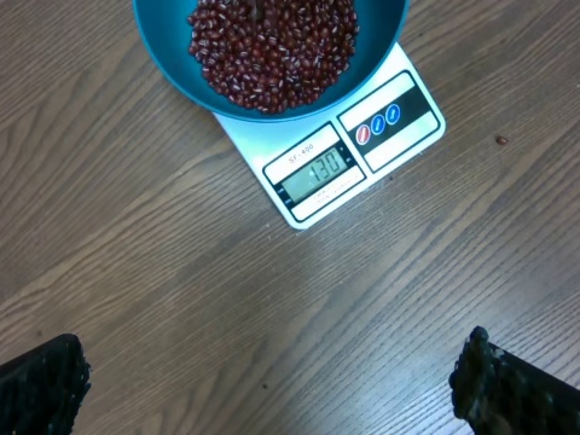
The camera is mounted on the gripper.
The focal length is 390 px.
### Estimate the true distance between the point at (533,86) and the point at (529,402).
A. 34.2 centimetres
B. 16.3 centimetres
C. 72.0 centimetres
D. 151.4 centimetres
A. 34.2 centimetres

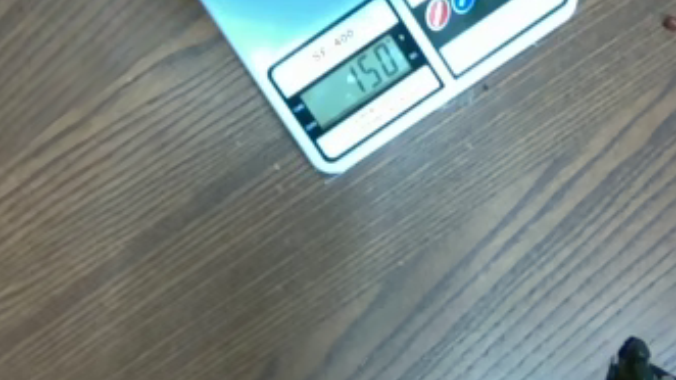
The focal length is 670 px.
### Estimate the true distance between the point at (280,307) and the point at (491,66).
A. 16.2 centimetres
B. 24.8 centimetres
A. 16.2 centimetres

